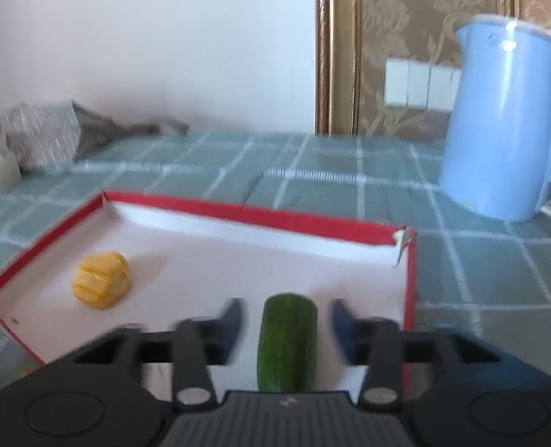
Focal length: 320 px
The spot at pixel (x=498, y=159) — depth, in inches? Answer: About 11.1 inches
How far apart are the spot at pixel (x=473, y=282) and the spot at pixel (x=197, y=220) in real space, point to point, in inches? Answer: About 9.8 inches
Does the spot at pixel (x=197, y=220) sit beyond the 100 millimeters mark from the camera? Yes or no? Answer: Yes
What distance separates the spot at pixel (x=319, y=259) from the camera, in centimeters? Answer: About 25.2 centimeters
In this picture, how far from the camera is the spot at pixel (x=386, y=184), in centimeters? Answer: About 37.9 centimeters
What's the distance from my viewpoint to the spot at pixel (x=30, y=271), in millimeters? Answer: About 233 millimeters
